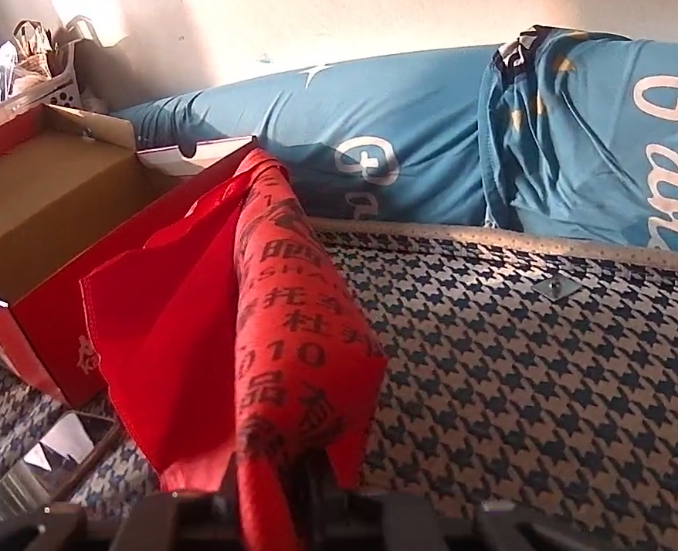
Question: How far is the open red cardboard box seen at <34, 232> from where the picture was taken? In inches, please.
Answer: It's 25.2 inches away.

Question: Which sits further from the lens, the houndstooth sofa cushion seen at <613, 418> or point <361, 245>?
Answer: Point <361, 245> is farther.

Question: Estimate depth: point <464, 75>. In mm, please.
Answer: 501 millimetres.

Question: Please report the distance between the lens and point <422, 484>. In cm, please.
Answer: 31.3 centimetres from the camera.

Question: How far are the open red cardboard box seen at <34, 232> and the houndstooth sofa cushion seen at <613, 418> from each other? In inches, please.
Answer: Approximately 25.5 inches.

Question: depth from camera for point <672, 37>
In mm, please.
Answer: About 420 millimetres from the camera.

